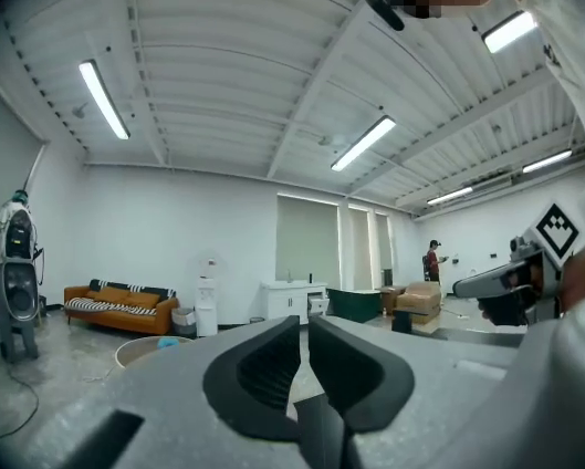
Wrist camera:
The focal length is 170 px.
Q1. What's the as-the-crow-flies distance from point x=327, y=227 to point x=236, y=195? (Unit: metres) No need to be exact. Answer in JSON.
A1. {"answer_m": 2.1}

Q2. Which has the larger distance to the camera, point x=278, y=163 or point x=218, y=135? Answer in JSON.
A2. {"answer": "point x=278, y=163"}

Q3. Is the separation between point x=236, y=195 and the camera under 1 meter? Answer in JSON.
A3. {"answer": false}

